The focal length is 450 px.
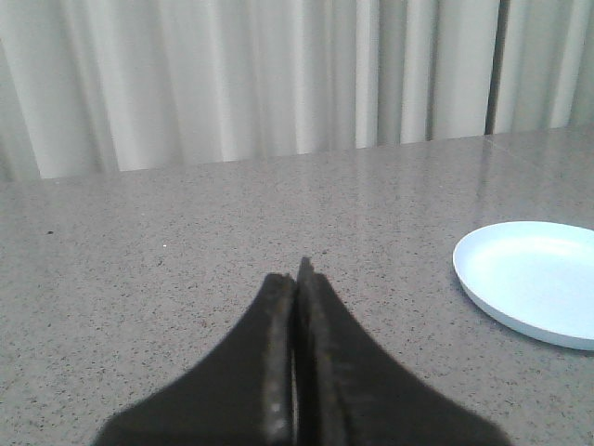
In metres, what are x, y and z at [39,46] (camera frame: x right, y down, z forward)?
(-0.389, -0.234, 0.690)

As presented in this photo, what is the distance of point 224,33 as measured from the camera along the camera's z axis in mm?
716

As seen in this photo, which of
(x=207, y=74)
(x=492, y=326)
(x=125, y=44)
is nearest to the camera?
(x=492, y=326)

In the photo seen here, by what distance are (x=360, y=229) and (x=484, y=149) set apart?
0.36 metres

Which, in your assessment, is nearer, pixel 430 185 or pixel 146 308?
pixel 146 308

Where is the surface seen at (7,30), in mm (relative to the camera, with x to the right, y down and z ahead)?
(-422, -251, 667)

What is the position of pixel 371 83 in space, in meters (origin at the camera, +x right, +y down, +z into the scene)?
(0.127, -0.205, 0.785)

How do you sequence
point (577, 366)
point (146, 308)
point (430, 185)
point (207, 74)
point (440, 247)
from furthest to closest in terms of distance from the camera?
point (207, 74)
point (430, 185)
point (440, 247)
point (146, 308)
point (577, 366)

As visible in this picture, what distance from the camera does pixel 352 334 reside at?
8.7 centimetres

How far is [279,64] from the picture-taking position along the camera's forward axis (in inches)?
30.00

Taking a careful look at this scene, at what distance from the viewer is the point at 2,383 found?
35.9 cm

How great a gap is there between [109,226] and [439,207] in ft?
1.41

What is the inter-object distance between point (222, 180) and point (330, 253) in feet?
0.93

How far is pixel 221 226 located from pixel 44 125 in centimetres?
37.6

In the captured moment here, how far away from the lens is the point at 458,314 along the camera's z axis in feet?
1.31

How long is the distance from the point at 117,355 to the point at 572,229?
17.95 inches

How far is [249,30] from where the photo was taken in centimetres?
74.1

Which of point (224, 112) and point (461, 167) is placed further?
point (224, 112)

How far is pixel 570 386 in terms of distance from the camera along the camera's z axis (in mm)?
323

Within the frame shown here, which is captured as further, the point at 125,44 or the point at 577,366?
the point at 125,44

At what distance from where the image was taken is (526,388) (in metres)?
0.32

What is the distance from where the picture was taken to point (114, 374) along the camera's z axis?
35.9 cm

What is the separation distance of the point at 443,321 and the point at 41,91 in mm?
671
